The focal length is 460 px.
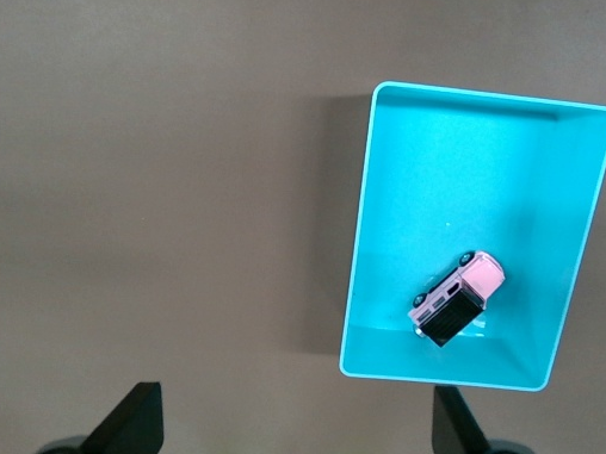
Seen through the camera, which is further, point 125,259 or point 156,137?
point 125,259

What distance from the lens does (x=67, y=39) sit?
52.9 centimetres

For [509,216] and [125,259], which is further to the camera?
[125,259]

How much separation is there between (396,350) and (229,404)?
0.821 feet

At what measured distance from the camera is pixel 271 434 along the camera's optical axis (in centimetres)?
65.1

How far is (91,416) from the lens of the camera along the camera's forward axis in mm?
659

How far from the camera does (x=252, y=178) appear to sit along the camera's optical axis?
21.96 inches

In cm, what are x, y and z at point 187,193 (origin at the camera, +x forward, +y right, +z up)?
(56.7, -13.8, 4.0)

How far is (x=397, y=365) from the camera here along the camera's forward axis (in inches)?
20.67

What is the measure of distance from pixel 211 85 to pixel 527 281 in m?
0.45

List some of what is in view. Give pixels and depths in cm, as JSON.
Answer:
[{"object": "bin", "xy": [474, 178], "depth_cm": 54.0}]

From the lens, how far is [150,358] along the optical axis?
2.065ft

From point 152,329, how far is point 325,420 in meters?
0.27

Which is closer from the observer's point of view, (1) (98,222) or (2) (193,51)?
(2) (193,51)

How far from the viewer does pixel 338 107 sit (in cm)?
53.0

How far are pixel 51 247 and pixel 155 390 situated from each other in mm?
524

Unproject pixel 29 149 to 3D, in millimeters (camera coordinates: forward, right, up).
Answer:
(564, -323, 92)

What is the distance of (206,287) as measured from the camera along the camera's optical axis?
0.60 metres
